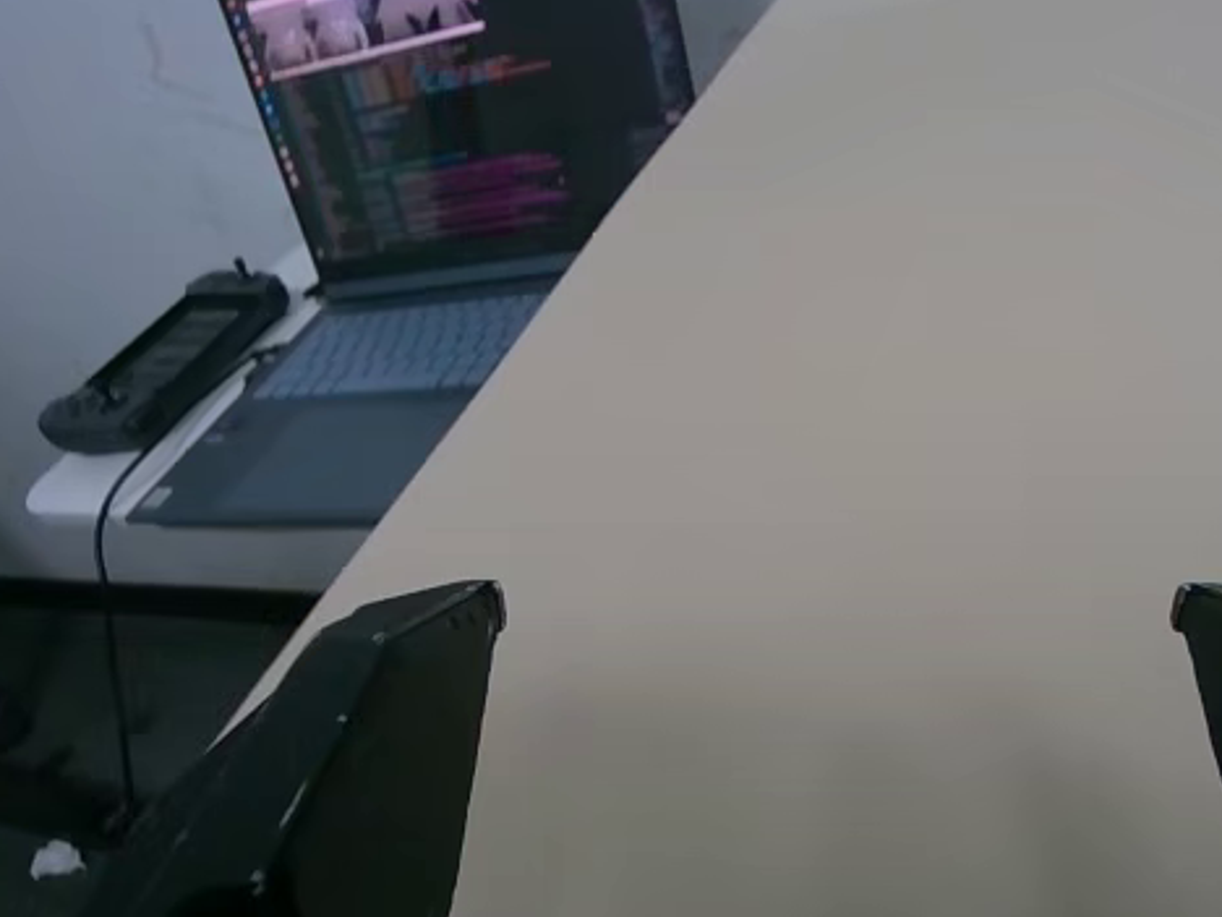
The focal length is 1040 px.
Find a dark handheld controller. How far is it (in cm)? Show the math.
Location: (173, 359)
Opposite edges: (69, 450), (272, 277)
Apparent span = √((272 − 69)² + (450 − 277)²) = 267 px
Actual span ≈ 21.0 cm
Depth = focal length × actual span ÷ apparent span = 1040 × 21.0 ÷ 267 = 81.8 cm
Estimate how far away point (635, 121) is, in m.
0.762
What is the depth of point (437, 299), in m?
0.827
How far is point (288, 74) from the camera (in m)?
0.800
